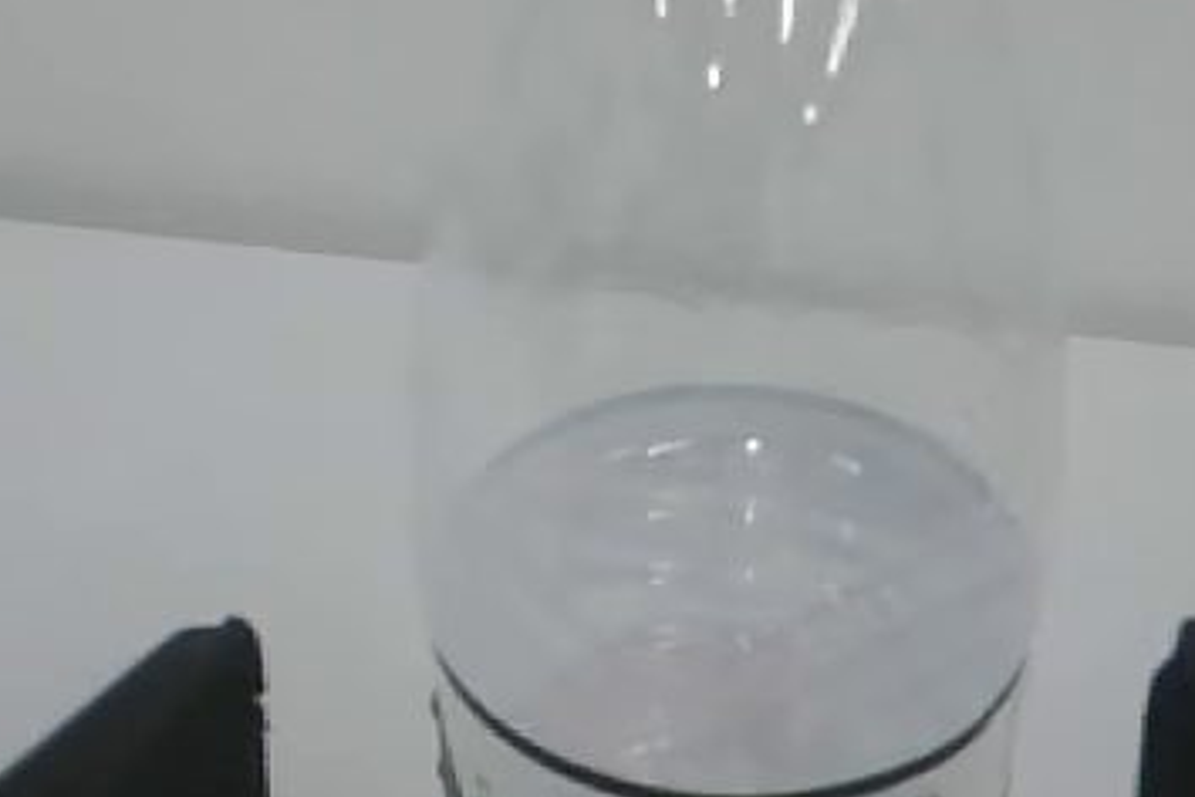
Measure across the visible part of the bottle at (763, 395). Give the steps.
True span: about 16.3 cm
Endpoints: (420, 395), (1058, 395)
Span in pixels = 1058 - 420 = 638 px
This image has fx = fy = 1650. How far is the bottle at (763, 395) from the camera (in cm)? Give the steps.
Depth = focal length * true span / span in pixels = 1650 * 16.3 / 638 = 42.2 cm
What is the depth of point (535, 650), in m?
0.148
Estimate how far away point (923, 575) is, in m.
0.144
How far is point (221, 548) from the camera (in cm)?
36.9
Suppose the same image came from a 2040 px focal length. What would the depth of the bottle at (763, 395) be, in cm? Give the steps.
Depth = focal length * true span / span in pixels = 2040 * 16.3 / 638 = 52.1 cm
